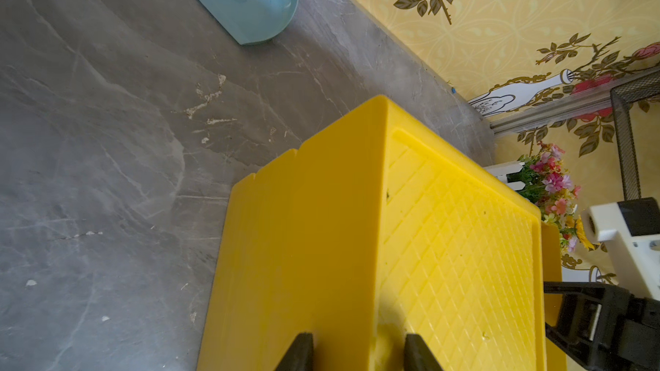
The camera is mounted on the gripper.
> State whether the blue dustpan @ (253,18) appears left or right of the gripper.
The blue dustpan @ (253,18)? left.
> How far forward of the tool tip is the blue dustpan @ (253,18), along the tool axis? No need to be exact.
28 cm or so.
